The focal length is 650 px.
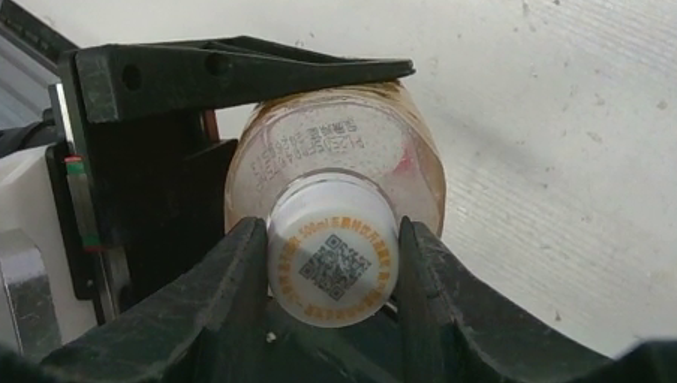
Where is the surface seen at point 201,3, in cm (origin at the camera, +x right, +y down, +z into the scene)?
(-11.8, -16.3, 55.3)

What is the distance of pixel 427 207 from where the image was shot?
18.4 centimetres

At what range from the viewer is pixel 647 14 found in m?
0.399

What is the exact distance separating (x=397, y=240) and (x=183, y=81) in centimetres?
9.9

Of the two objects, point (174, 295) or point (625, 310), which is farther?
point (625, 310)

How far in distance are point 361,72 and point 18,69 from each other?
54.8cm

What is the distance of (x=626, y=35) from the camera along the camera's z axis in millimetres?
406

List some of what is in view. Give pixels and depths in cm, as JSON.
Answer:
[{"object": "white cap", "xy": [331, 264], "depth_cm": 13.7}]

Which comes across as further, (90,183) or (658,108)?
(658,108)

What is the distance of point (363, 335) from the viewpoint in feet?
1.695

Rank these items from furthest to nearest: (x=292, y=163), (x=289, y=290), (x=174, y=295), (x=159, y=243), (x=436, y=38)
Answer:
(x=436, y=38) > (x=159, y=243) > (x=292, y=163) > (x=289, y=290) > (x=174, y=295)

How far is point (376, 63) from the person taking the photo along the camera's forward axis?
0.238 metres

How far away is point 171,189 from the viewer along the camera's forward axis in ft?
0.751

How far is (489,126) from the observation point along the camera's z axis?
0.454 metres

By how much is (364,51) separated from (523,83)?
122mm

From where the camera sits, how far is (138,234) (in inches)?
8.27

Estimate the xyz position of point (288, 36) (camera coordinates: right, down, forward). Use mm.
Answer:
(-40, -125, 518)

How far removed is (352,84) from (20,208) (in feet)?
0.380
